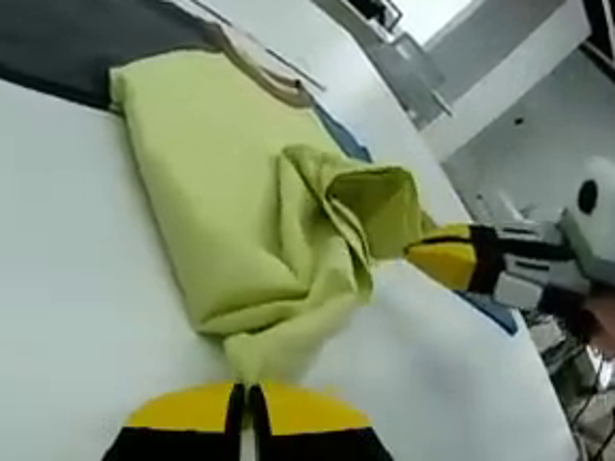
Is the point at column 519, row 354 at less than 30 cm from the camera? (yes/no) -> No
In this picture, how far from the camera is the point at column 609, row 142 in cm? Digits only. -> 401.9
I need the actual distance from the point at column 596, row 103 to the pale yellow garment seen at column 221, row 172, not the on-screen one. Give it in cm. Digits only. -> 530.9
Does the pale yellow garment seen at column 221, row 172 sit beyond the 40 cm mark from the camera? (yes/no) -> No
What's the depth of the point at column 275, row 357 in this frame in cm? Digits only. -> 14.8
Depth order question: does the point at column 472, row 241 come after the point at column 442, row 159 going away from the camera? (yes/no) -> No
At what distance from the camera does the point at column 596, row 103 appear in cm? Digits only. -> 415.5
What's the camera depth reading for the point at column 410, row 226 in cm? Digits only. -> 29.4
